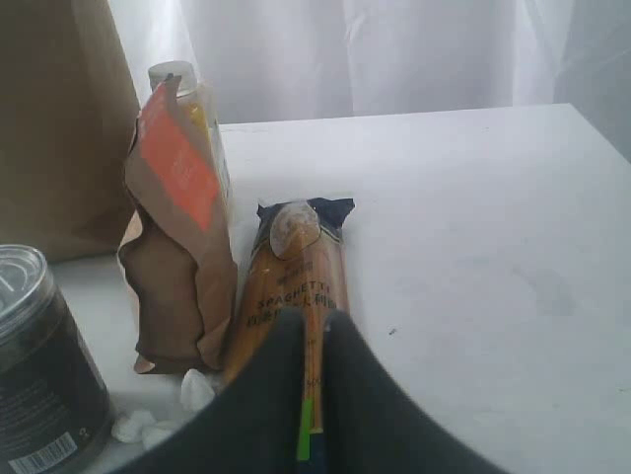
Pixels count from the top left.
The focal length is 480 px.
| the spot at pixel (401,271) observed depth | 0.40 metres. |
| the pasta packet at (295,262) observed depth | 0.38 metres. |
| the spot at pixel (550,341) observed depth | 0.33 metres. |
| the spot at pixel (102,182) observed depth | 0.40 metres. |
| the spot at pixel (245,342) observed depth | 0.33 metres. |
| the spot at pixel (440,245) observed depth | 0.43 metres. |
